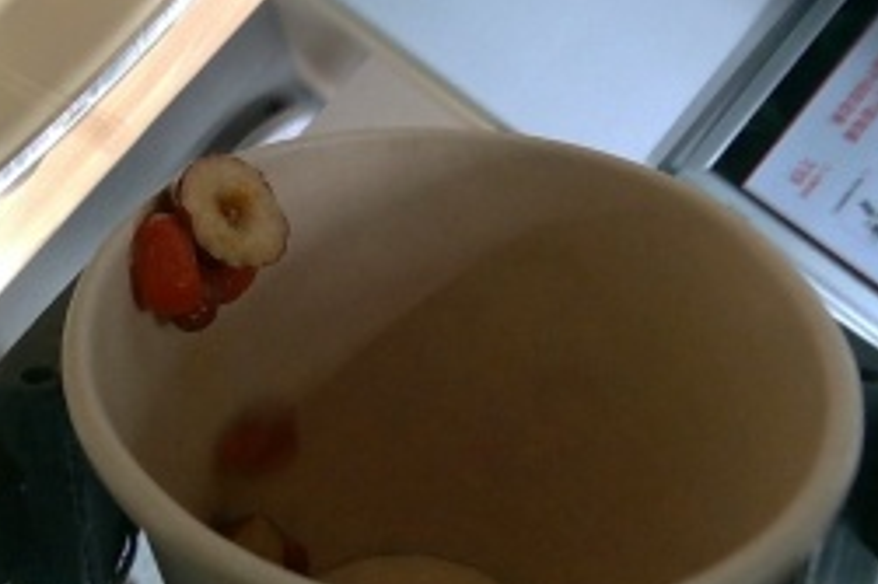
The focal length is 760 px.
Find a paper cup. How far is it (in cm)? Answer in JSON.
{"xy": [547, 354], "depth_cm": 11.9}
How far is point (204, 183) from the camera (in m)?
0.093
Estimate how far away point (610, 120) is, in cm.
145.2
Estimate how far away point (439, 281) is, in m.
0.123
